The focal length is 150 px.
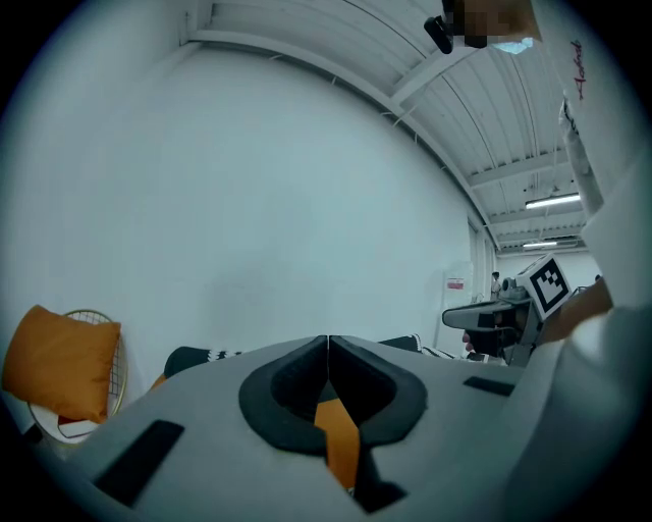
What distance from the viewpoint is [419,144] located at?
57.28 inches

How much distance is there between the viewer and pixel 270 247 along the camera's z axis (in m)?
0.670

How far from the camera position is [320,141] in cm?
83.9

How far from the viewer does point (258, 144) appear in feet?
2.178

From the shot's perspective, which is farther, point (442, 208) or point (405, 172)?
point (442, 208)

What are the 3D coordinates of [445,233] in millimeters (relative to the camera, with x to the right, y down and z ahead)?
(1346, -263, 1469)

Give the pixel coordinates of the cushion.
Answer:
(59, 362)

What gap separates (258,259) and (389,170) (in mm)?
1178

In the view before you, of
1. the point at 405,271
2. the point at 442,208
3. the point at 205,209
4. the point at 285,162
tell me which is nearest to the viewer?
the point at 205,209

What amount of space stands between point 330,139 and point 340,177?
306 millimetres

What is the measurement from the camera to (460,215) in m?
1.807

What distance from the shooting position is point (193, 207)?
0.516 metres

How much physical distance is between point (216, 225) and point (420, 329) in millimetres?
1588

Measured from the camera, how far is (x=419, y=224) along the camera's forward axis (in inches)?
47.79

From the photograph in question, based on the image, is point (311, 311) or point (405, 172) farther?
point (405, 172)

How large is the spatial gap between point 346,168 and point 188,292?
107.7 centimetres

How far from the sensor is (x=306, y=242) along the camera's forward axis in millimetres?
749

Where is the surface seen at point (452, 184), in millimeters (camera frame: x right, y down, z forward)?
(1931, -1120, 1819)
